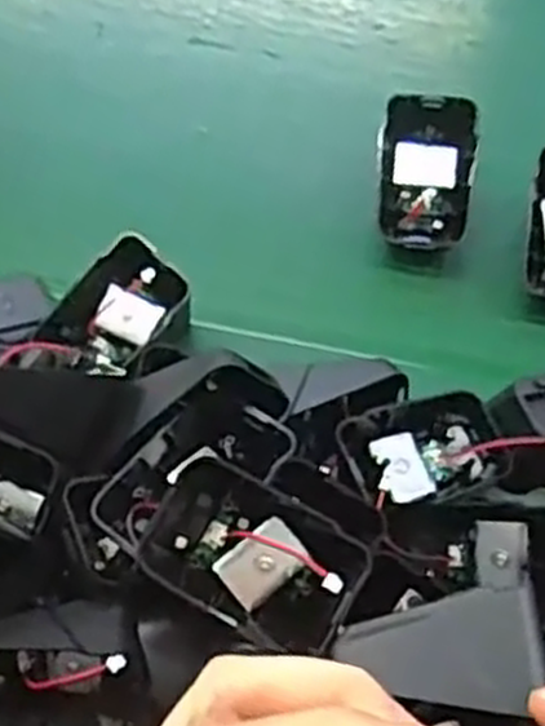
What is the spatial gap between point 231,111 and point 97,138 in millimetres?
71

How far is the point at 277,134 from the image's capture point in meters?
0.520

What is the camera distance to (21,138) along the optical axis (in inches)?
21.52

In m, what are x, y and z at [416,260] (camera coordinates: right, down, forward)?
(0.068, -0.048, 0.488)

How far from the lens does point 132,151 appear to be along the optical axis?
535 millimetres

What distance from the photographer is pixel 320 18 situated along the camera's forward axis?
56.5 cm

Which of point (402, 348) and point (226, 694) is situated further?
point (402, 348)

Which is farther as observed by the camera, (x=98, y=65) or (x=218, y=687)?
(x=98, y=65)

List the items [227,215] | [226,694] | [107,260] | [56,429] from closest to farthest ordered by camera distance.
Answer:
[226,694] < [56,429] < [107,260] < [227,215]

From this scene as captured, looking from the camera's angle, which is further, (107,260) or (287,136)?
(287,136)

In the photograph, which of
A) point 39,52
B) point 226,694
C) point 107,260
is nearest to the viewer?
point 226,694

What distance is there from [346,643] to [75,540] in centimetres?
10.7

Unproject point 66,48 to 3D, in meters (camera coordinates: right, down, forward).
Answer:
(-0.109, -0.165, 0.562)

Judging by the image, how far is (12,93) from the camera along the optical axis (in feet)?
1.826

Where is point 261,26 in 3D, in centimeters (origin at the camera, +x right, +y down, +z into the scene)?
(-0.6, -17.8, 56.3)

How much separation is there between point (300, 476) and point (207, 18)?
306 millimetres

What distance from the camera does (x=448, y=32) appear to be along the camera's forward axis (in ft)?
1.814

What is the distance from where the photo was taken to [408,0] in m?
0.564

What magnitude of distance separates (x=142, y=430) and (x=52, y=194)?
0.659 ft

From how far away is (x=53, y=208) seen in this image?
52.6 centimetres

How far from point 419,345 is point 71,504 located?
0.196m

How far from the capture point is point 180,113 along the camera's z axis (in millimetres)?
541

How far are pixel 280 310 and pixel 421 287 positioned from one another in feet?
0.222
